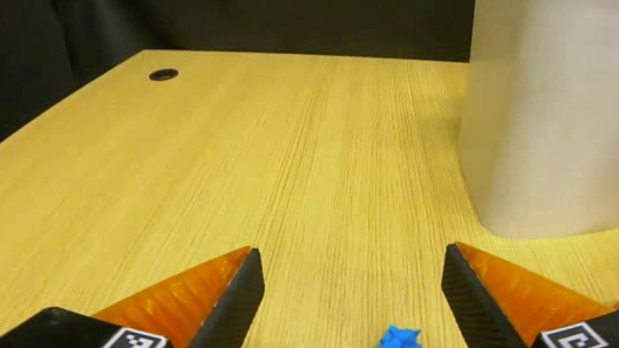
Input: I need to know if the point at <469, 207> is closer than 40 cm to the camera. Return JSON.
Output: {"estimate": true}
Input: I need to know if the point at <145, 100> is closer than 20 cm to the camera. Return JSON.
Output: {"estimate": false}
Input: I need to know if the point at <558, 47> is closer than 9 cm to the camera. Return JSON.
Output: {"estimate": false}
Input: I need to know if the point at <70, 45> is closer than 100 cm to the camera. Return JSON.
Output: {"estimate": true}
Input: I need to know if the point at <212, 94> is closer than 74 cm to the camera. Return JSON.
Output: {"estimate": true}
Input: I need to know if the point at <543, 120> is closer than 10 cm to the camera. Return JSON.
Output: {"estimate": false}
